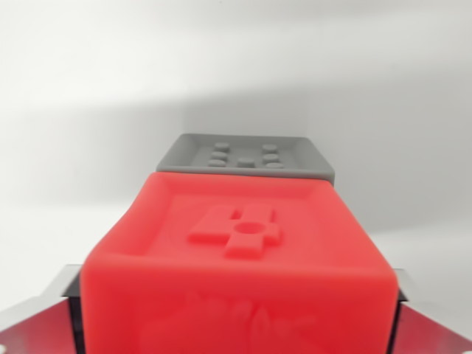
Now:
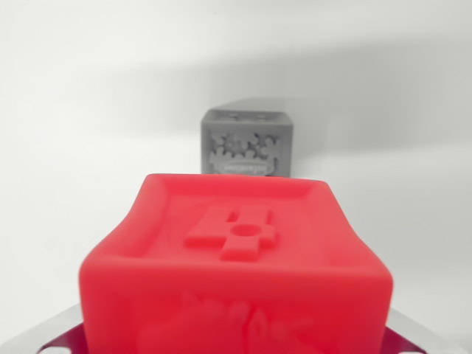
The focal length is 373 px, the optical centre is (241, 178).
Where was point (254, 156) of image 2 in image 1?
hidden
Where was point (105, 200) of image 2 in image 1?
[21, 275]
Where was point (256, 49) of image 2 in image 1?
[261, 33]
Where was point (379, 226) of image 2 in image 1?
[452, 313]
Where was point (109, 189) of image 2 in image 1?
[27, 257]
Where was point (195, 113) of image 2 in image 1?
[161, 139]
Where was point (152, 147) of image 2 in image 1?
[91, 193]
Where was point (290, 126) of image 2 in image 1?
[329, 176]
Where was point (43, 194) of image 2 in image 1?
out of view
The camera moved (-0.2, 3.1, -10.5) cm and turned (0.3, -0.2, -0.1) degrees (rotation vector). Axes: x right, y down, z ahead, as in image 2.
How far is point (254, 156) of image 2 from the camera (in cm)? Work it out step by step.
Match in image 1: hidden, so can't triangulate
Depth ≈ 22.6 cm
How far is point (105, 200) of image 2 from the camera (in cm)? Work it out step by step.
Match in image 1: (21, 275)
Lens distortion: small
Without the rotation = (21, 275) rotated by (-0.3, 0.2, 0.1) degrees = (22, 277)
Shift in x = 22 - 105 = -83 px
Pixels from centre = 22 - 241 = -219 px
Depth = (focal length · move right - pixels from centre · move ahead) / shift = (373 · (-0.2) - (-219) · (-10.5)) / (-83) = (-74.6 - 2299.5) / (-83) = -2374.1 / (-83) = 28.6 cm
